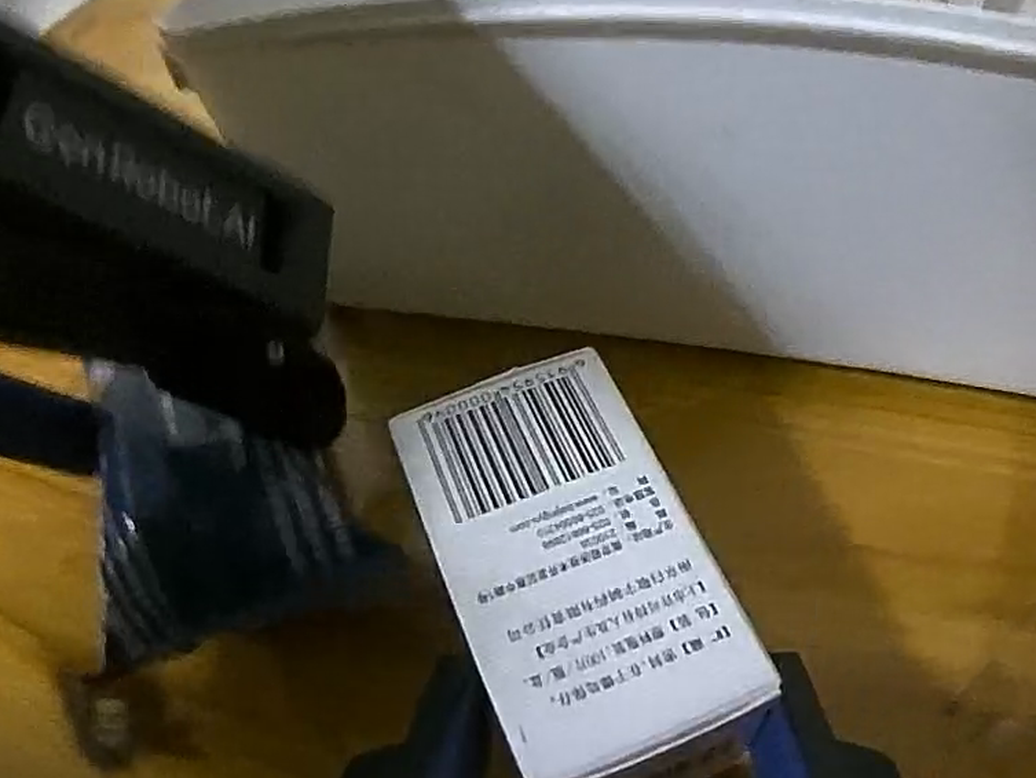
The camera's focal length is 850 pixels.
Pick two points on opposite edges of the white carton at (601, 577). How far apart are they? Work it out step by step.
Actual size ≈ 3.4 cm
Edges: (466, 634), (699, 538)
Size in the image = √((699 - 466)² + (634 - 538)²) = 252 px
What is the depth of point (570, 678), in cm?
10.4
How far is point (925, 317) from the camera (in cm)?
15.9
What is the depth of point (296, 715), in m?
0.15
